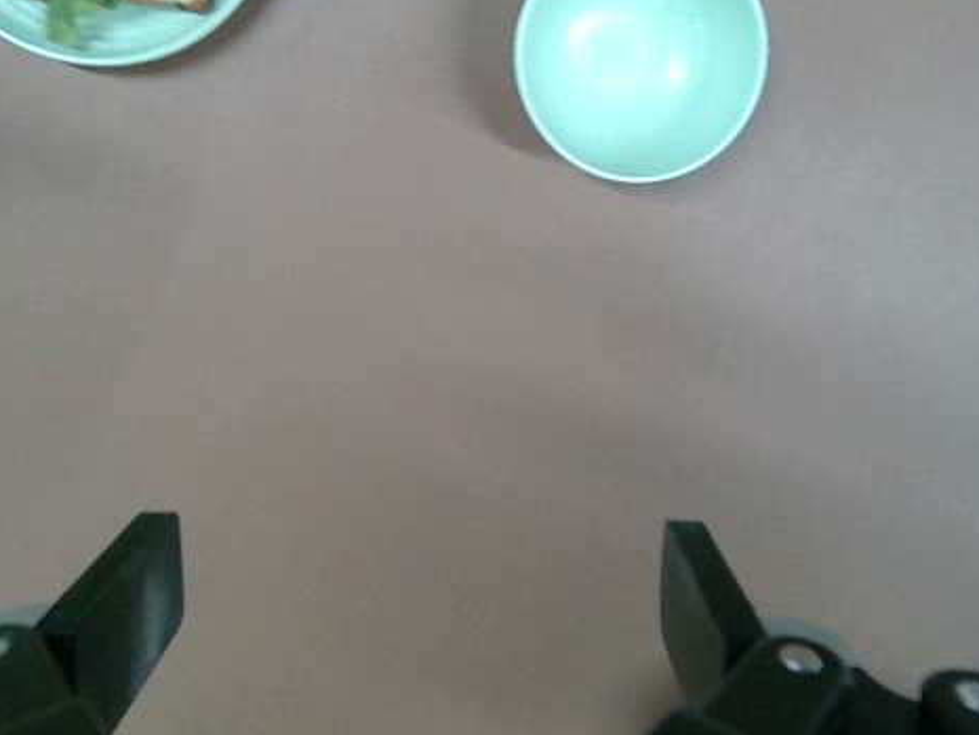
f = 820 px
wrist image vertical delta from the gripper's centerline to the bowl located at [643, 24] (millimetres; use signs: + is down)	-169
the bowl located at [643, 24] range from camera (millimetres)	478
left/right shift for the bowl located at [643, 24] (millimetres; positive means right)	+109
